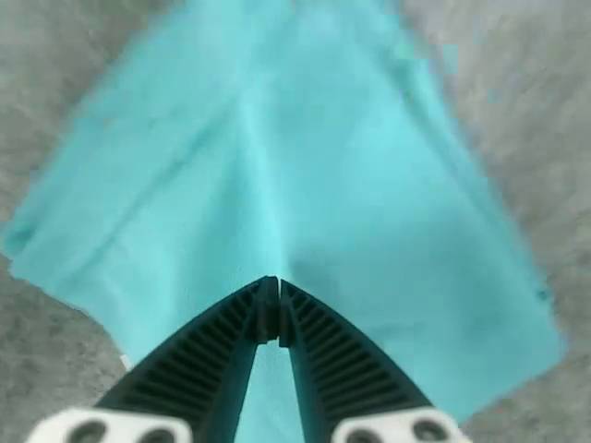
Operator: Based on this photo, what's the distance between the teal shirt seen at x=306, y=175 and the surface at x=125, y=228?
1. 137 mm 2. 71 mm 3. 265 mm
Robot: 2
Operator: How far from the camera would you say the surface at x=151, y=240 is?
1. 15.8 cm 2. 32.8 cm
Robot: 1
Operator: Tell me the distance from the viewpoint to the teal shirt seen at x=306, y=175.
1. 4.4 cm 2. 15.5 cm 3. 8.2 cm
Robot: 2
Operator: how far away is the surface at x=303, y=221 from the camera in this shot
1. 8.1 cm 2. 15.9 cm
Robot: 2
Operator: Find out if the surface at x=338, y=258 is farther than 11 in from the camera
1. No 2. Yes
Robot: 1
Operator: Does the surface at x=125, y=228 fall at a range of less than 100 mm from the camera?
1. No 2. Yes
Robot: 1
